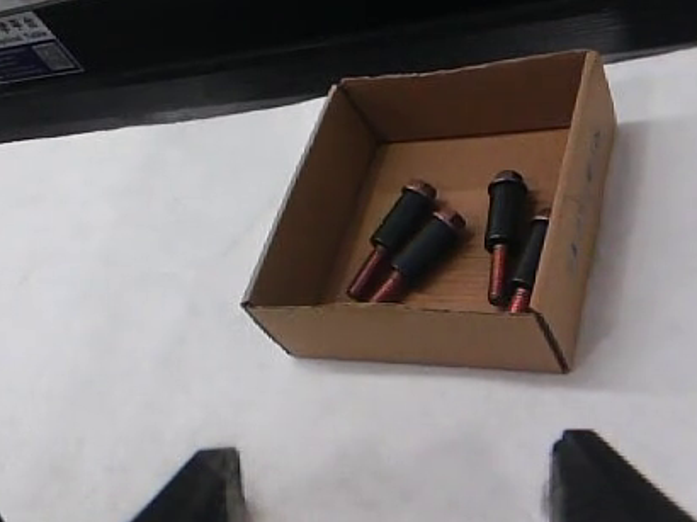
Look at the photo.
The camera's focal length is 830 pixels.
camera-nearest of the spot at x=182, y=303 and the cardboard box located at x=565, y=249:
cardboard box located at x=565, y=249
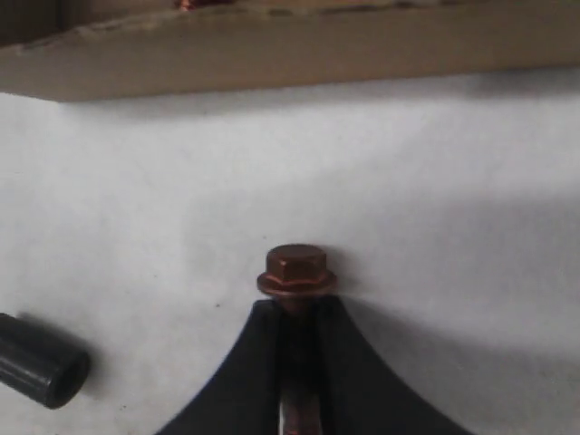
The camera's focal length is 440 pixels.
camera-nearest of the spot at x=20, y=285 and the spot at x=293, y=296:
spot at x=293, y=296
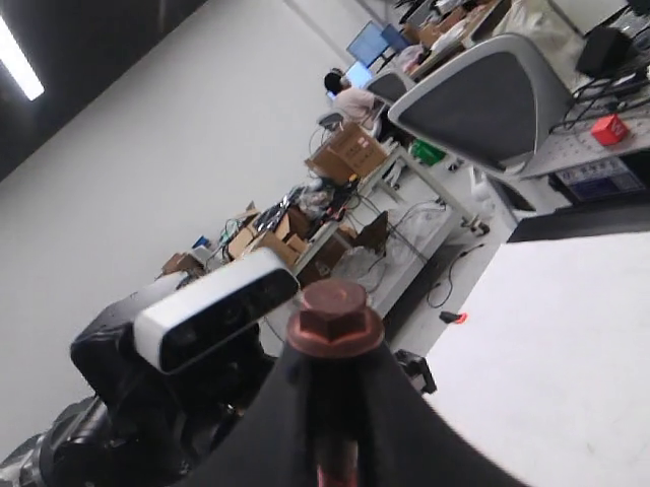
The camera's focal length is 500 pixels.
camera-nearest of the spot at x=481, y=195 and the copper-coloured bolt located at x=333, y=315:
copper-coloured bolt located at x=333, y=315
